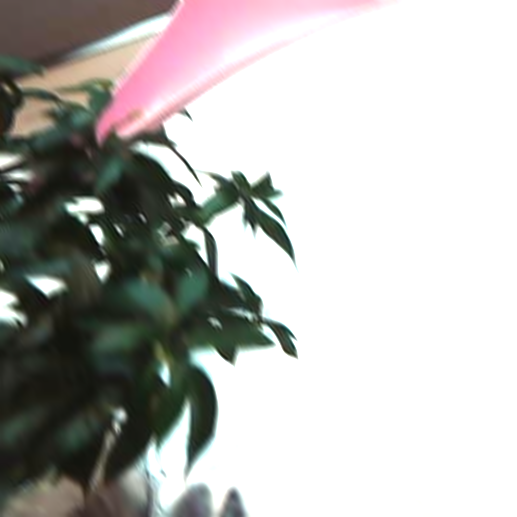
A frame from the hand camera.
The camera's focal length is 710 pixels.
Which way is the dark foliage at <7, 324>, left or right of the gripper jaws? Left!
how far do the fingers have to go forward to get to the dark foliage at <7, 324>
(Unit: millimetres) 108 millimeters.
